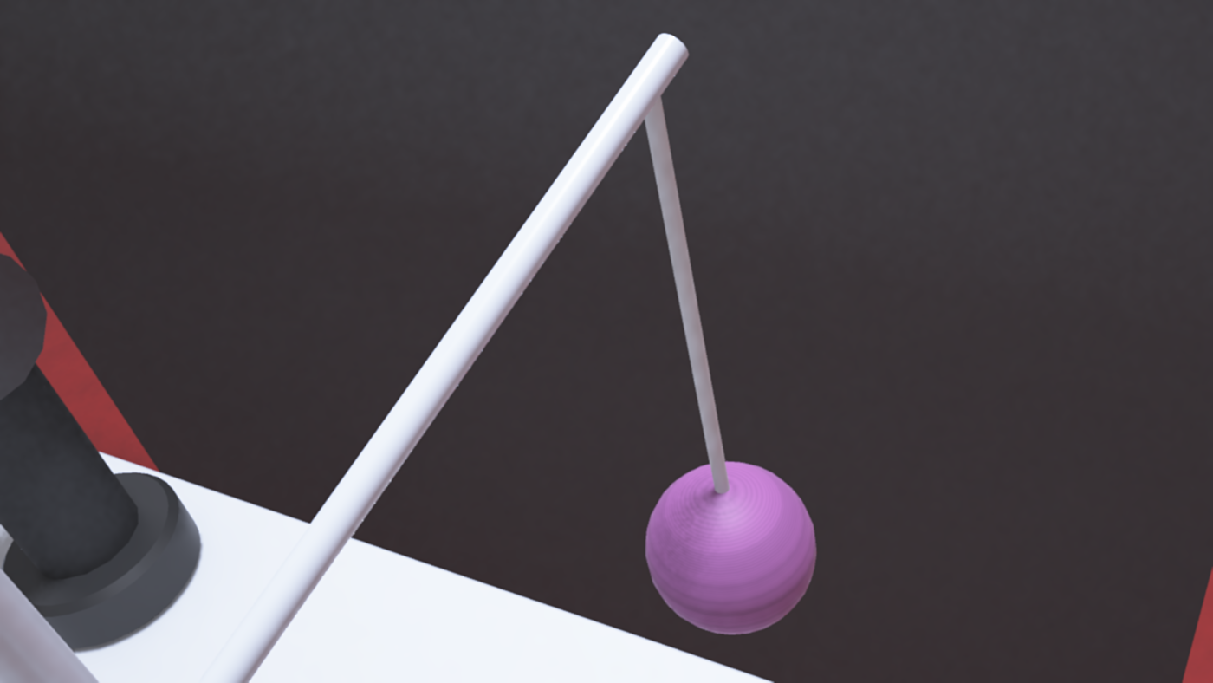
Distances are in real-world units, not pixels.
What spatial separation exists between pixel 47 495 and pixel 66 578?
0.057m

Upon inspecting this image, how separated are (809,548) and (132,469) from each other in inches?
20.38

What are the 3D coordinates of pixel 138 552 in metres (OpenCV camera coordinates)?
(-0.236, 0.106, 0.565)

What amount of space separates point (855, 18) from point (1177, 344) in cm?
24.2

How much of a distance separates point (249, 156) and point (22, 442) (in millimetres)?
406

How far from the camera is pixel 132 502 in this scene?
0.586 m

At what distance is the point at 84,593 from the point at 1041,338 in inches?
20.54

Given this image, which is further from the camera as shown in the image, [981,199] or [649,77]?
[981,199]

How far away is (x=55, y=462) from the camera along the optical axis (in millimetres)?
526

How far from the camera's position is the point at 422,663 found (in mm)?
525

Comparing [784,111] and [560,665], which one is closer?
[560,665]

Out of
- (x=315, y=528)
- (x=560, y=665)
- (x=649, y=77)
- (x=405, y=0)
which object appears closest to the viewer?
(x=315, y=528)

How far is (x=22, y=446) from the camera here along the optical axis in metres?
0.511

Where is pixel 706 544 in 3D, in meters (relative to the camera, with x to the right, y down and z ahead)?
(0.024, 0.048, 0.264)

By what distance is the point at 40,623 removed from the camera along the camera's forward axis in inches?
5.59

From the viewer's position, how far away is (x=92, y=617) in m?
0.553

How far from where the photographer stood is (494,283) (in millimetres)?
186

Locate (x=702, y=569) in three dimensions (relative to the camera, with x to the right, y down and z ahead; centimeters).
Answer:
(2.3, 5.4, 26.4)

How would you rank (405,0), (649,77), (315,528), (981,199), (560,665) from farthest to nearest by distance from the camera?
1. (405,0)
2. (981,199)
3. (560,665)
4. (649,77)
5. (315,528)

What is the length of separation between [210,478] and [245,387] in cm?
25.8

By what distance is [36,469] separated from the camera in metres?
0.520

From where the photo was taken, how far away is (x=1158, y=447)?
640 mm
